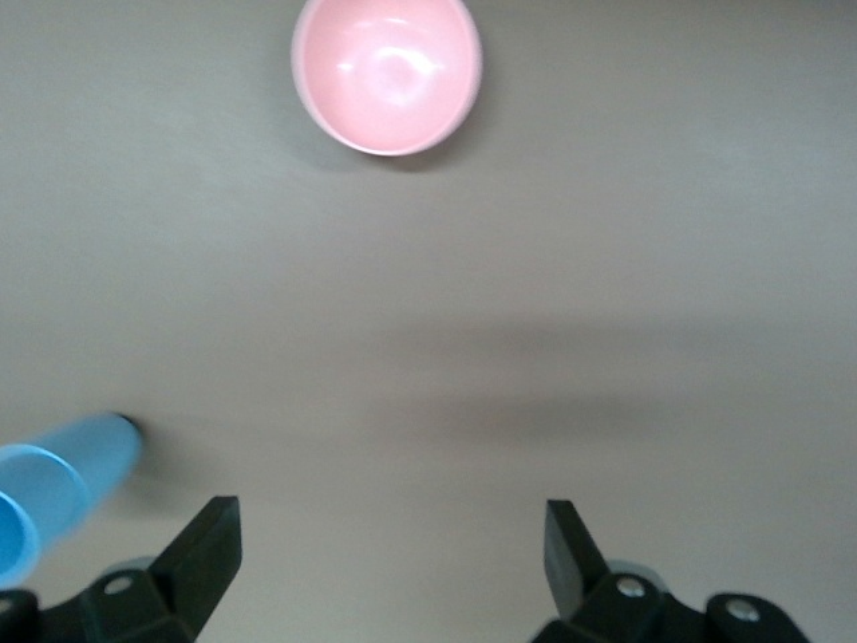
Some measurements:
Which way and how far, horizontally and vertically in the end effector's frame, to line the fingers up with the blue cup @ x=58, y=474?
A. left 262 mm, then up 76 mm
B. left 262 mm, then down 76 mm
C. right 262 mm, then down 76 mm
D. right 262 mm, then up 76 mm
B. left 262 mm, then down 76 mm
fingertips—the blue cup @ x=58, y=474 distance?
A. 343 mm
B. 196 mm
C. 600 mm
A. 343 mm
